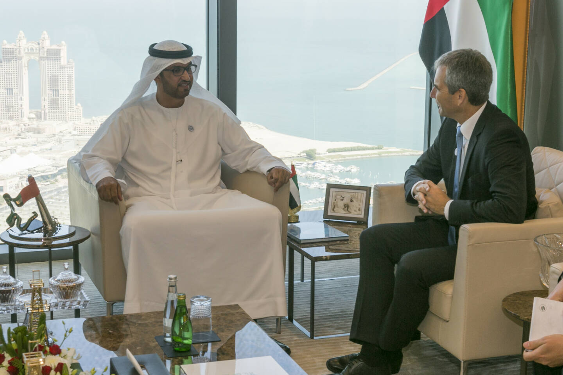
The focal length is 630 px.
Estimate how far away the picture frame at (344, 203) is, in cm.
370.7
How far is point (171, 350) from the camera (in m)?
1.949
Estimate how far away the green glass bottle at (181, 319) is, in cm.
196.8
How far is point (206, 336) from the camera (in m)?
2.057
